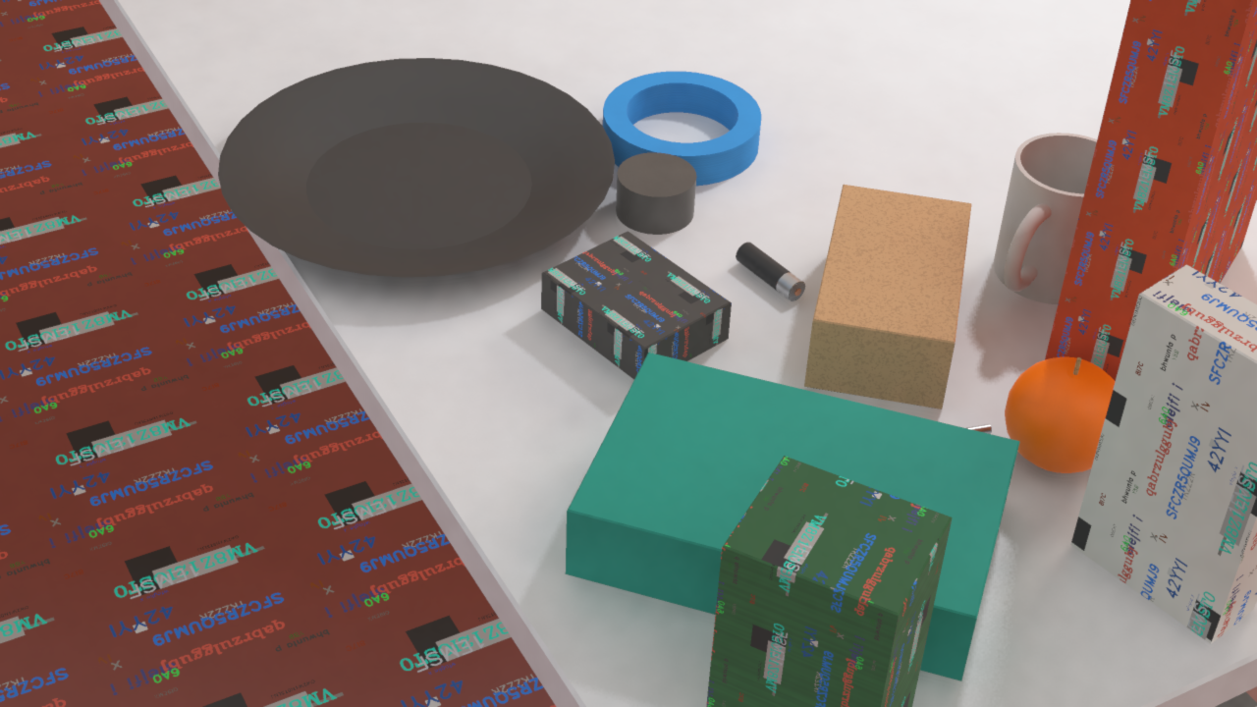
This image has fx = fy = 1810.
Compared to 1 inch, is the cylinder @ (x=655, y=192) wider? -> yes
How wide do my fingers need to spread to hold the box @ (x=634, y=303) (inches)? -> 3.8
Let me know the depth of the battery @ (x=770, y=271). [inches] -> 43.6
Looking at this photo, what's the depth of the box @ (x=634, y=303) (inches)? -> 41.4
